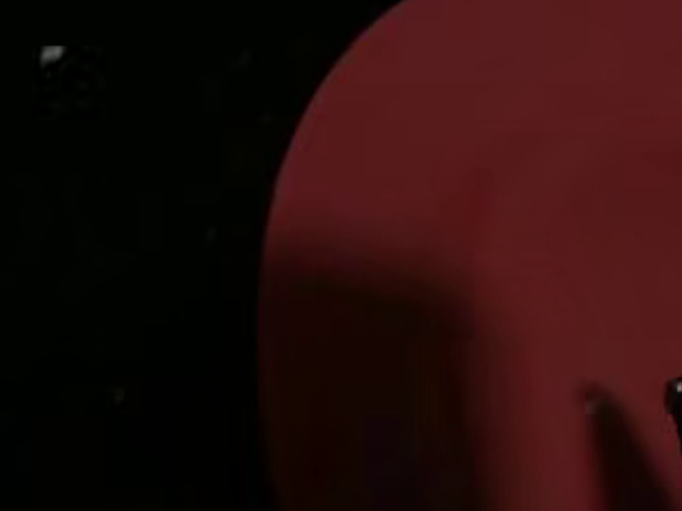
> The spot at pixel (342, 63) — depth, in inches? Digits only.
5.8
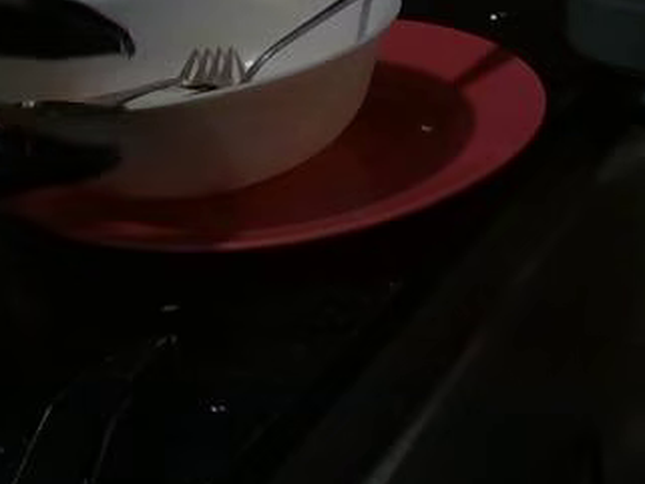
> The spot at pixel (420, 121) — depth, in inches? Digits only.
12.9
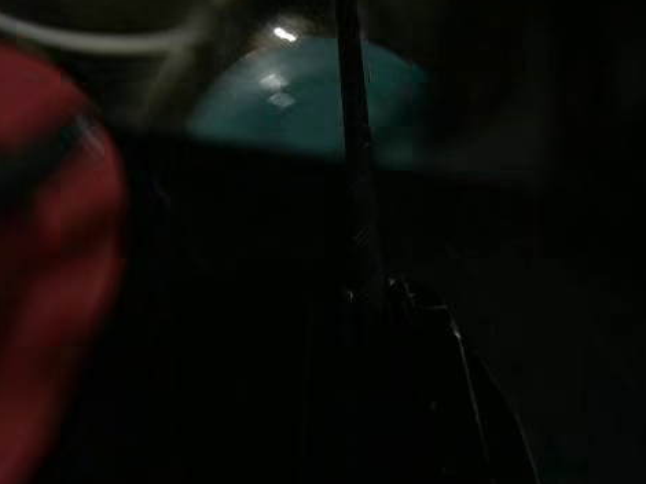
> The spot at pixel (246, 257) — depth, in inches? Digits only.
6.4
